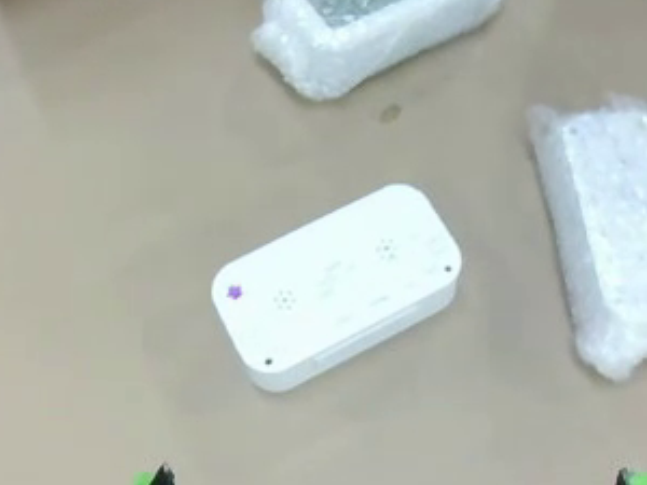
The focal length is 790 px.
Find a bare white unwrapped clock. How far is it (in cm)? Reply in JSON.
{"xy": [339, 283], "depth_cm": 43.0}
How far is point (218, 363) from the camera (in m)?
0.463
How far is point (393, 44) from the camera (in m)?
0.512
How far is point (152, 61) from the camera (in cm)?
54.7
